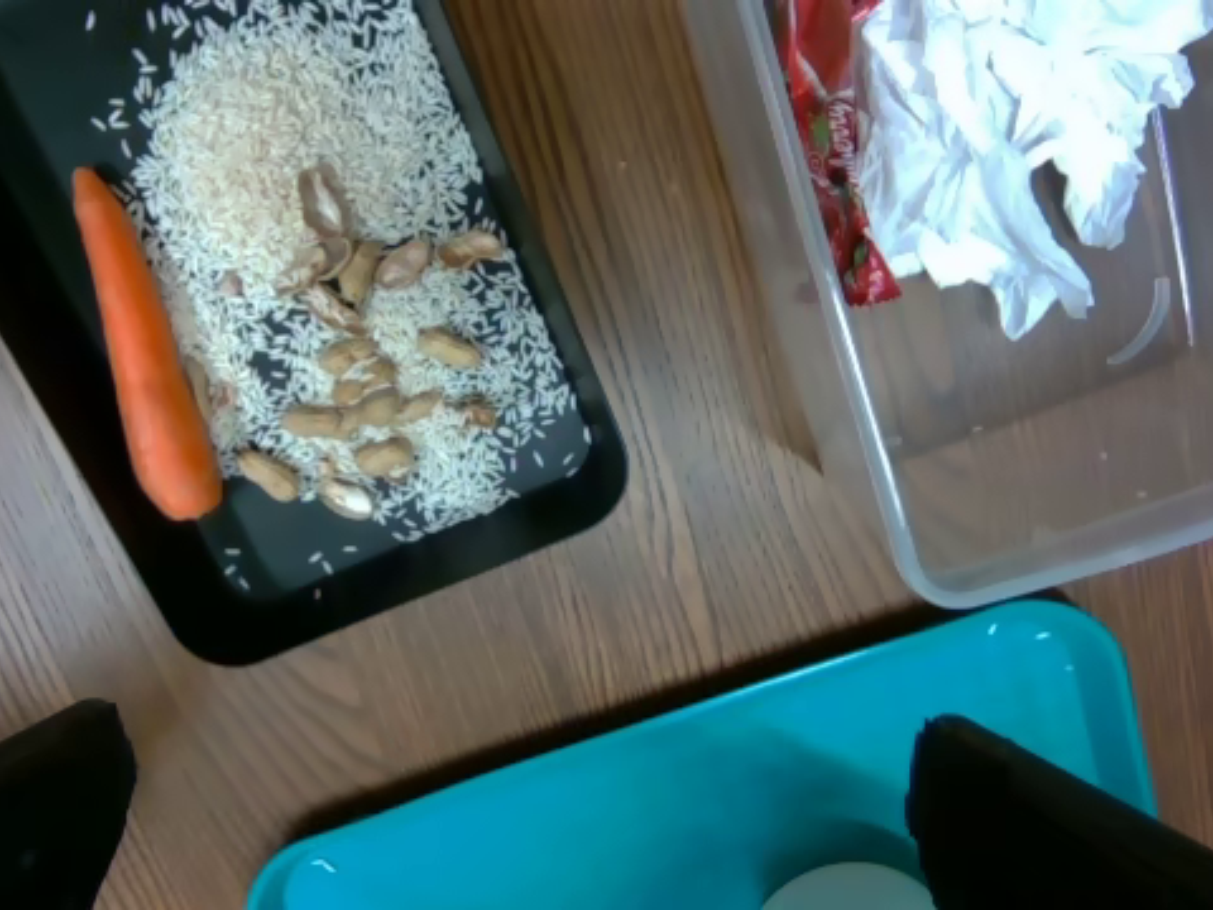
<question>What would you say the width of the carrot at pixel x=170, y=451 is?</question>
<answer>~23 mm.</answer>
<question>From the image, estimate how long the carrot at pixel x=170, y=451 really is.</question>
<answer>~134 mm.</answer>
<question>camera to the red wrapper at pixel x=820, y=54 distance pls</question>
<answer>~272 mm.</answer>
